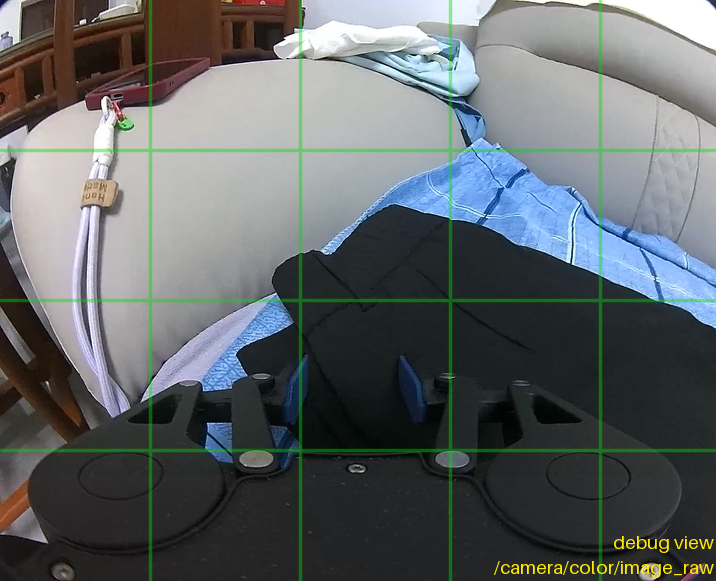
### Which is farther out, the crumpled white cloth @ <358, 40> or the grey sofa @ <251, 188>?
Between the crumpled white cloth @ <358, 40> and the grey sofa @ <251, 188>, the more distant from the lens is the crumpled white cloth.

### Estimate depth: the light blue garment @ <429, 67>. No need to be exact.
The light blue garment @ <429, 67> sits 43 cm from the camera.

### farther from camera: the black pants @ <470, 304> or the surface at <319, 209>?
Checking the black pants @ <470, 304> against the surface at <319, 209>, the farther from the camera turns out to be the surface at <319, 209>.

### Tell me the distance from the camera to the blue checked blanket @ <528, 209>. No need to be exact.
Looking through the camera, the blue checked blanket @ <528, 209> is about 33 cm away.

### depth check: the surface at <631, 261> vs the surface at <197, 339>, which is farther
Depth comparison of the surface at <631, 261> and the surface at <197, 339>: the farther is the surface at <631, 261>.

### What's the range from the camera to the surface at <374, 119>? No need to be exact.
The surface at <374, 119> lies at roughly 32 cm from the camera.

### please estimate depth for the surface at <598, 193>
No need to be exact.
The range from the camera to the surface at <598, 193> is 37 cm.

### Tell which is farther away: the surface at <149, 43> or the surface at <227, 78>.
Depth comparison of the surface at <149, 43> and the surface at <227, 78>: the farther is the surface at <149, 43>.

